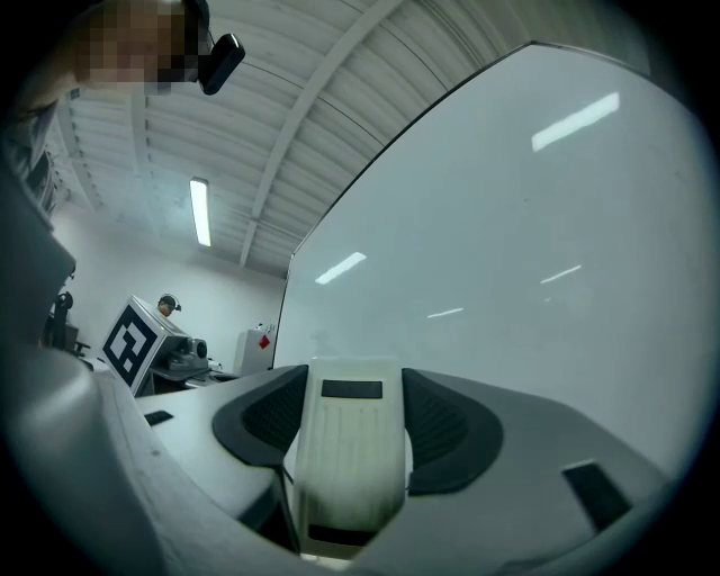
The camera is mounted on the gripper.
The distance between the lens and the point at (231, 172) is 126.3 centimetres.
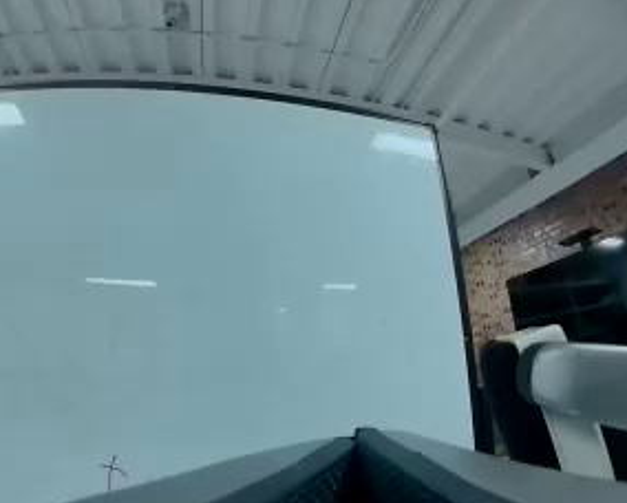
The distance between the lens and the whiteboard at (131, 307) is 41.9 centimetres.
